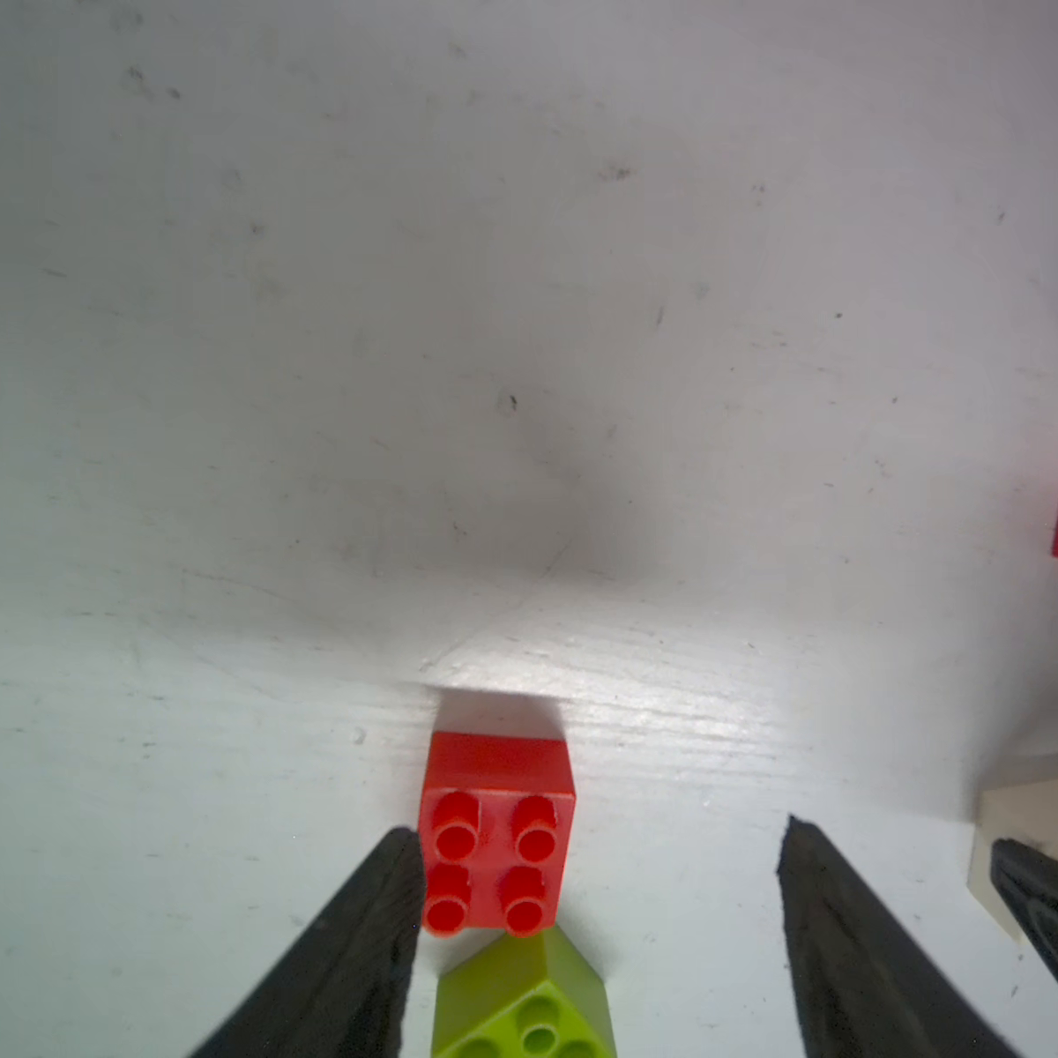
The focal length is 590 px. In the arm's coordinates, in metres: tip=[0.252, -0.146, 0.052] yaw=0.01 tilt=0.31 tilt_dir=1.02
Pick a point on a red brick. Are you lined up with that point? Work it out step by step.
Red brick: at (499, 830)
Spot straight below the gripper: (573, 705)
Gap right in the picture ≈ -0.018 m
Gap up in the picture ≈ -0.016 m
Picture right, in the arm's axes = (cos(yaw), sin(yaw)) = (cos(0.01), sin(0.01)) = (1.000, 0.010)
Picture up, in the arm's axes = (-sin(yaw), cos(yaw)) = (-0.010, 1.000)
Move = gap right × picture right + gap up × picture up = -0.018 × (1.000, 0.010) + (-0.016) × (-0.010, 1.000) = (-0.018, -0.016) m
Target = tip + move = (0.252, -0.146) + (-0.018, -0.016) = (0.234, -0.162) m
Length of the move = √((-0.018)² + (-0.016)²) = 0.024 m
Lined up (within 0.02 m)? 0.024 ≥ 0.02, so no
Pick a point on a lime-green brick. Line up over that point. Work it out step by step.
Lime-green brick: at (525, 1002)
Spot straight below the gripper: (573, 705)
Gap right in the picture ≈ -0.014 m
Gap up in the picture ≈ -0.060 m
Picture right, in the arm's axes = (cos(yaw), sin(yaw)) = (cos(0.01), sin(0.01)) = (1.000, 0.010)
Picture up, in the arm's axes = (-sin(yaw), cos(yaw)) = (-0.010, 1.000)
Move = gap right × picture right + gap up × picture up = -0.014 × (1.000, 0.010) + (-0.060) × (-0.010, 1.000) = (-0.013, -0.060) m
Target = tip + move = (0.252, -0.146) + (-0.013, -0.060) = (0.239, -0.206) m
Length of the move = √((-0.013)² + (-0.060)²) = 0.061 m
Lined up already (within 0.02 m)? 0.061 ≥ 0.02, so no
